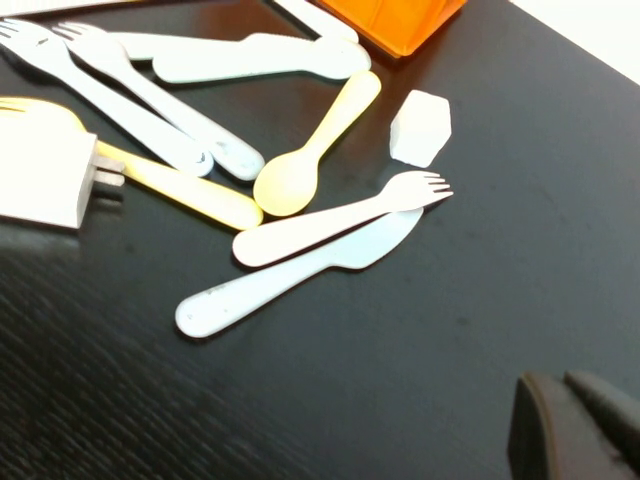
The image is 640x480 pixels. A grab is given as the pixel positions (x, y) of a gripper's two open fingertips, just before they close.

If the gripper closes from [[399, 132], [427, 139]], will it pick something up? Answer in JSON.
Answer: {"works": false, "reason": "too_narrow"}

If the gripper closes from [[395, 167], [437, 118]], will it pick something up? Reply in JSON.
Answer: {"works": true}

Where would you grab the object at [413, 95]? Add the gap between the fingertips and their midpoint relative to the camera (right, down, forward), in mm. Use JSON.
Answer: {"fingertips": [[378, 129], [446, 147]], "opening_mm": 50, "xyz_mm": [64, -77, 407]}

